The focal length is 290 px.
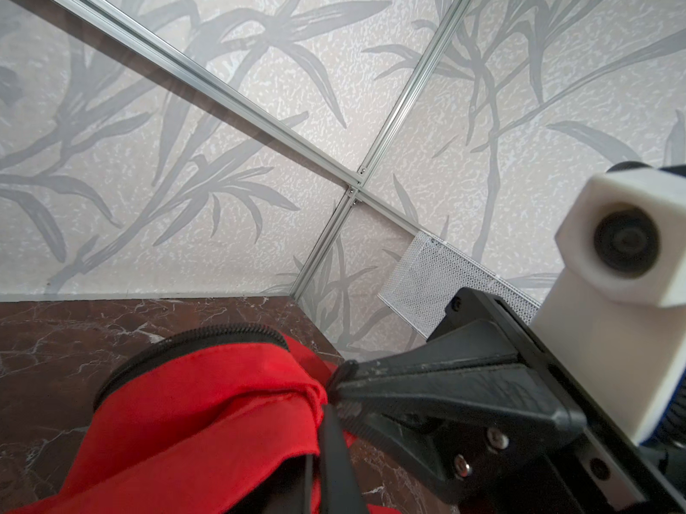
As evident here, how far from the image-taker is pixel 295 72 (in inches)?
21.80

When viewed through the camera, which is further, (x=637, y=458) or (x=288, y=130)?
(x=288, y=130)

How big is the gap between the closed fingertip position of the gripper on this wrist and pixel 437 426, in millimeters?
72

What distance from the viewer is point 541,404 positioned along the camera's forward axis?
0.356ft

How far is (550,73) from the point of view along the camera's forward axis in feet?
2.20

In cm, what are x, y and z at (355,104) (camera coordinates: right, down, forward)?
(2.7, -34.9, 71.2)

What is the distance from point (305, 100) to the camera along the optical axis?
603mm

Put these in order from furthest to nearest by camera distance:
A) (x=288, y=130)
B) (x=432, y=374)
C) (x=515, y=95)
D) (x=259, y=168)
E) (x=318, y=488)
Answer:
1. (x=515, y=95)
2. (x=259, y=168)
3. (x=288, y=130)
4. (x=432, y=374)
5. (x=318, y=488)

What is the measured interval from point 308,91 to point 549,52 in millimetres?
534

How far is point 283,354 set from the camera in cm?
9.8

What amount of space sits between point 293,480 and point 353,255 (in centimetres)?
81.3

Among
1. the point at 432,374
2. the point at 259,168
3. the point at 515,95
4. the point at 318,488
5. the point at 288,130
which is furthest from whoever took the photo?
the point at 515,95

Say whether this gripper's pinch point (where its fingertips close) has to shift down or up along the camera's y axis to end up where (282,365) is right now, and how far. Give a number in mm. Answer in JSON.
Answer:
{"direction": "up", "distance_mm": 17}

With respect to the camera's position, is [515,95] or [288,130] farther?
[515,95]

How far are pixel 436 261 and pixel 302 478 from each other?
697 mm

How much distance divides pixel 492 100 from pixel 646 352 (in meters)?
0.77

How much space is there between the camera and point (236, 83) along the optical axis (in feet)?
1.59

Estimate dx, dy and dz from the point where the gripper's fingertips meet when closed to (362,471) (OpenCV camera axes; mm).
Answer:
(40, 296, 412)

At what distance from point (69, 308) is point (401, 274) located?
634mm

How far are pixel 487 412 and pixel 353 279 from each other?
762mm

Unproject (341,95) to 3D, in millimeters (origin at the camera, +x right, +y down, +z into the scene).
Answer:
(-6, -348, 667)

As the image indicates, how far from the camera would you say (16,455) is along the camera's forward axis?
258mm

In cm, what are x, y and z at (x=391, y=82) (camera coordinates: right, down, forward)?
(12.1, -42.1, 76.0)

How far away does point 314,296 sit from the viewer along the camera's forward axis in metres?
0.93

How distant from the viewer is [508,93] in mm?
708

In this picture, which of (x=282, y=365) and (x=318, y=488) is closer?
(x=318, y=488)

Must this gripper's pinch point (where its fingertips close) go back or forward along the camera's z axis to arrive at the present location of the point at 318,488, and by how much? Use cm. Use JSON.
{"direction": "back", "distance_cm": 2.8}
